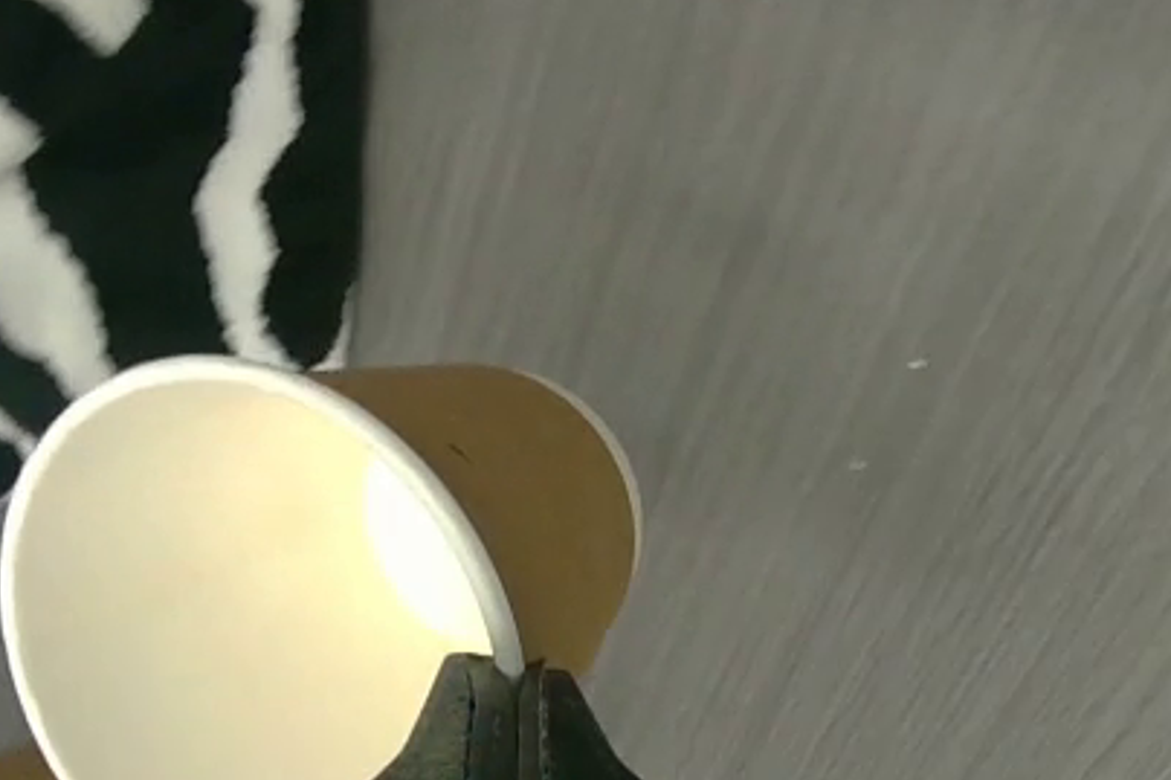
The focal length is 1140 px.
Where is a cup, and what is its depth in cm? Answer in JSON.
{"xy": [250, 552], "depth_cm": 19.9}
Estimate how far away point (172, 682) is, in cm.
19.0
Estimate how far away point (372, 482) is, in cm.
21.2
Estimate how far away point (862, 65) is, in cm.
30.0
